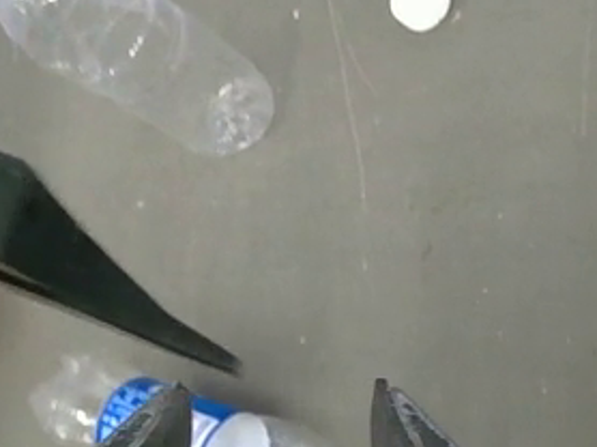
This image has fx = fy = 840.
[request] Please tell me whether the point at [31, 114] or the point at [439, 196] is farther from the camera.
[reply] the point at [31, 114]
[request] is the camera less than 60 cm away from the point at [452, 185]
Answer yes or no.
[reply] yes
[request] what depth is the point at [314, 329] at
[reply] ~46.3 cm
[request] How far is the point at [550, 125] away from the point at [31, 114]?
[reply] ~41.8 cm
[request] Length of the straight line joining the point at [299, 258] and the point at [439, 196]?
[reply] ~8.9 cm
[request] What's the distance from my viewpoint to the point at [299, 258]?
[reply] ~48.3 cm
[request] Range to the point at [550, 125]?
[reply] ~42.3 cm
